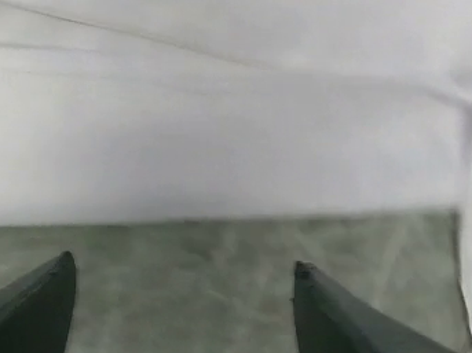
The white cloth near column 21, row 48, relative to the gripper: left side or right side?
1) right 2) left
-> 2
How far ahead of the fingertips, along the gripper's axis, is the white cloth?
1) 11.8 inches 2) 4.7 inches 3) 7.4 inches
-> 2
